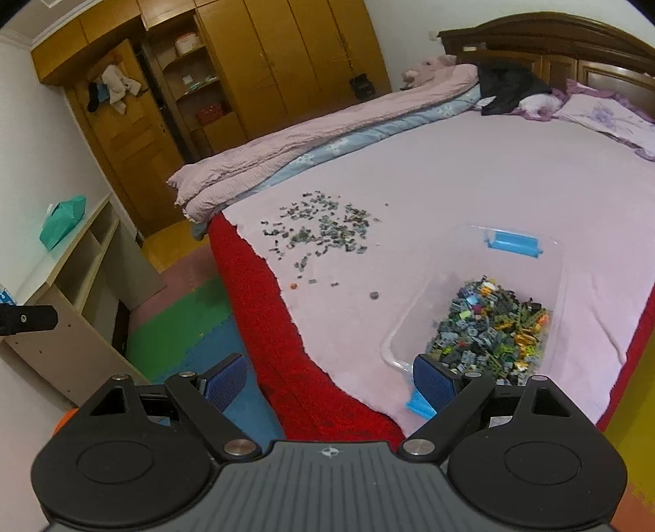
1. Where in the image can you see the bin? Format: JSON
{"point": [414, 323]}
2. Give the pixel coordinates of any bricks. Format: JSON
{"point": [319, 228]}
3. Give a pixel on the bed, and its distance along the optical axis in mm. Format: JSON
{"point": [470, 180], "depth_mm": 855}
